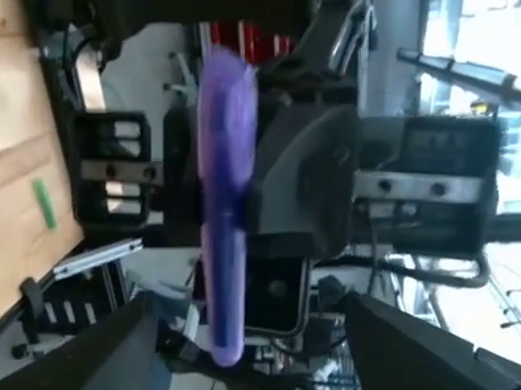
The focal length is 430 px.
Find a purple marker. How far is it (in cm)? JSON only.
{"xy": [229, 85], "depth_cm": 9.7}
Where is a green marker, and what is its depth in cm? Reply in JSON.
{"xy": [41, 191], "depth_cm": 64.9}
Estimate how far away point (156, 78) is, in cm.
355.5
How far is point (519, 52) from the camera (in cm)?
264.7
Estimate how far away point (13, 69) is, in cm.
58.6
